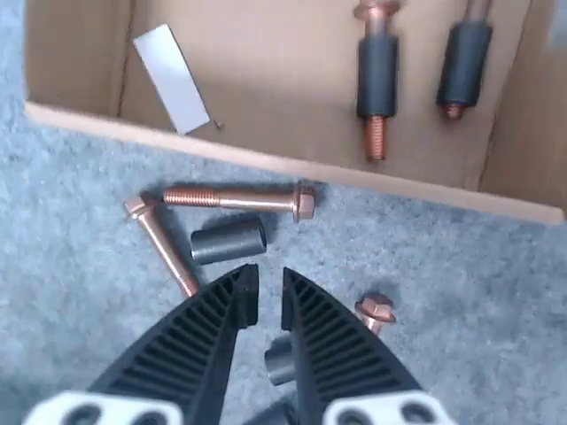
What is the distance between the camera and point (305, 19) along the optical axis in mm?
190

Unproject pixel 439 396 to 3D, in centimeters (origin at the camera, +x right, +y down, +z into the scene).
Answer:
(7.7, 9.6, 20.9)

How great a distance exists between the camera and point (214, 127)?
19.7 cm

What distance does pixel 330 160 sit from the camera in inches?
7.73

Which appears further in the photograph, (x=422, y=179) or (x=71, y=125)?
(x=422, y=179)

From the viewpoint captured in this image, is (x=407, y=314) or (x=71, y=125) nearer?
(x=71, y=125)

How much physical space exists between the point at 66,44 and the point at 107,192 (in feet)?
0.25

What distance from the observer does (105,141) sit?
202 millimetres

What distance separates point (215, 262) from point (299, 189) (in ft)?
0.18

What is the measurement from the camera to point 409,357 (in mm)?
207

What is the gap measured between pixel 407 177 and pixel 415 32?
6.8 cm

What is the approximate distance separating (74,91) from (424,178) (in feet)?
0.53

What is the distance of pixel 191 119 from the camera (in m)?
0.20

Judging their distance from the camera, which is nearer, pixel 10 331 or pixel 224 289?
pixel 224 289

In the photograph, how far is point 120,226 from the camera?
0.21 meters

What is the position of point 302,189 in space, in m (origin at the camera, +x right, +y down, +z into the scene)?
(0.005, -0.011, 0.187)

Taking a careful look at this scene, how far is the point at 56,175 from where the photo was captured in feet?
0.67
